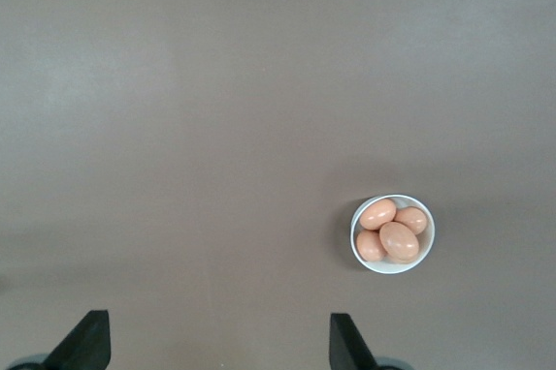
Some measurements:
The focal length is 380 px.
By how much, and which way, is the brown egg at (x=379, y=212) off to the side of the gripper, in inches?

Right 7.9 in

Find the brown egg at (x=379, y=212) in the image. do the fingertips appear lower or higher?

Lower

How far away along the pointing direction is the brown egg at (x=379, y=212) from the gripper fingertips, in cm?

36.4 cm

